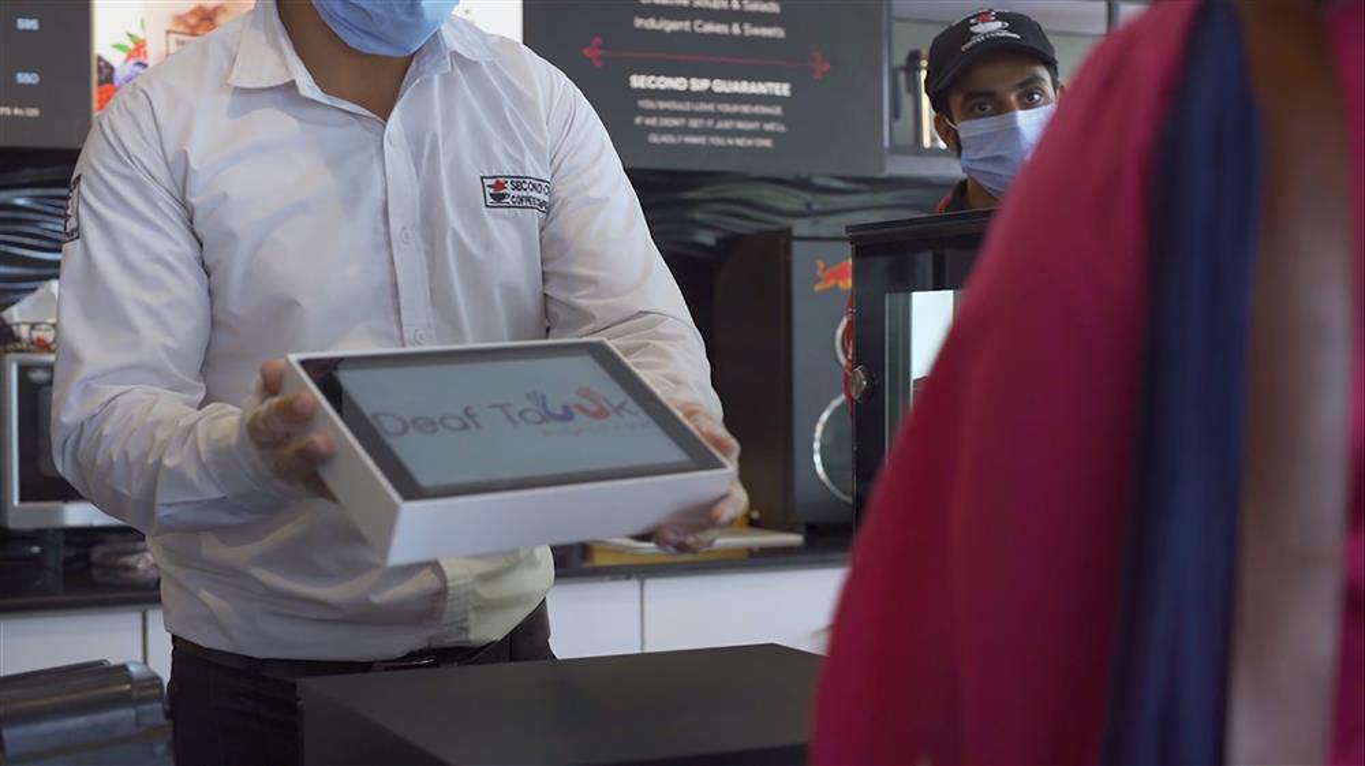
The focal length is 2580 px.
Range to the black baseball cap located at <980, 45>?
337 centimeters.
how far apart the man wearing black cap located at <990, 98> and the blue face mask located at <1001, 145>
10 centimeters.
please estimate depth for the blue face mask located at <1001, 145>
334 centimeters.
